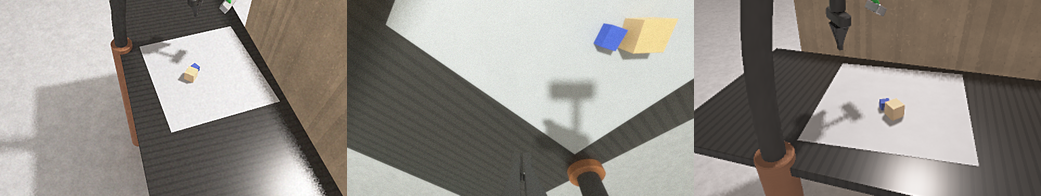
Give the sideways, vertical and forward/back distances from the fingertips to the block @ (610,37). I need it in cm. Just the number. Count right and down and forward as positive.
+12.4, -7.6, +12.5
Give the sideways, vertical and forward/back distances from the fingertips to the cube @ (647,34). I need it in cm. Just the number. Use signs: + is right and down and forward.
+16.1, -8.1, +10.9
